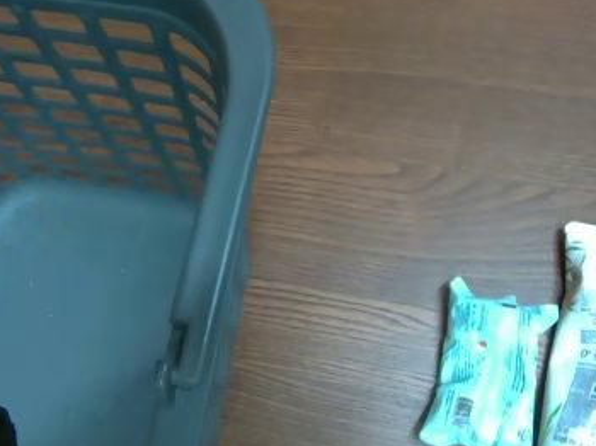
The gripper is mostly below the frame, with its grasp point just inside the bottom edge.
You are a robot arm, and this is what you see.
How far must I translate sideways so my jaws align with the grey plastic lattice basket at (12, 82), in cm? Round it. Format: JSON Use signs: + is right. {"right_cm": -17}
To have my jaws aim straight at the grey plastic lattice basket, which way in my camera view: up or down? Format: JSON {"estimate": "up"}
